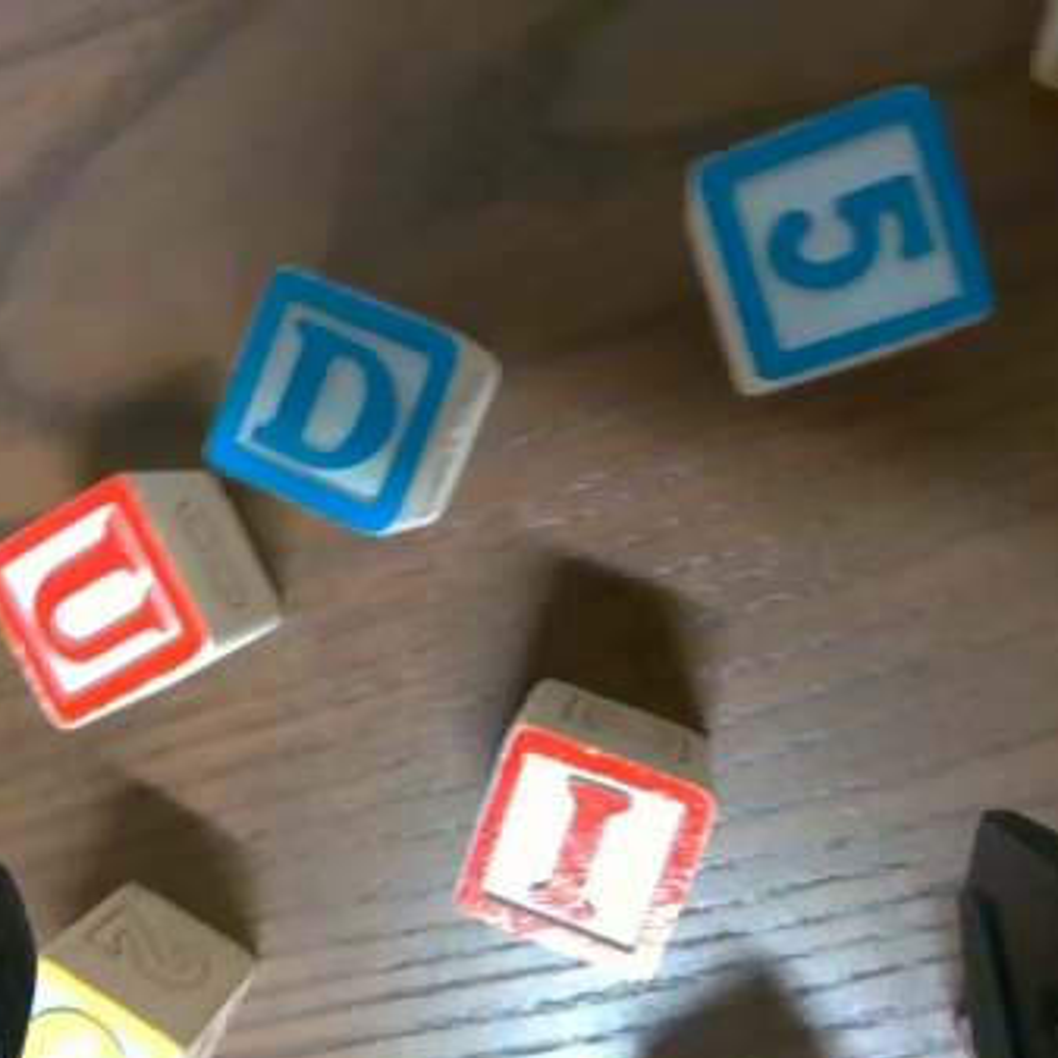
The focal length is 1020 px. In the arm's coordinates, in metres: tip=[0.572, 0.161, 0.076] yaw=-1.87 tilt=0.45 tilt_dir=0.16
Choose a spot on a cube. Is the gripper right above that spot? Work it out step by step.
Cube: at (598, 802)
Spot straight below the gripper: (538, 802)
Gap right in the picture ≈ 0.008 m
Gap up in the picture ≈ 0.000 m
Picture right, in the arm's axes = (cos(yaw), sin(yaw)) = (cos(-1.87), sin(-1.87)) = (-0.295, -0.956)
Picture up, in the arm's axes = (-sin(yaw), cos(yaw)) = (0.956, -0.295)
Move = gap right × picture right + gap up × picture up = 0.008 × (-0.295, -0.956) + 0.000 × (0.956, -0.295) = (-0.002, -0.008) m
Target = tip + move = (0.572, 0.161) + (-0.002, -0.008) = (0.570, 0.153) m
Length of the move = √((-0.002)² + (-0.008)²) = 0.008 m
Lined up (within 0.02 m)? 0.008 < 0.02, so yes
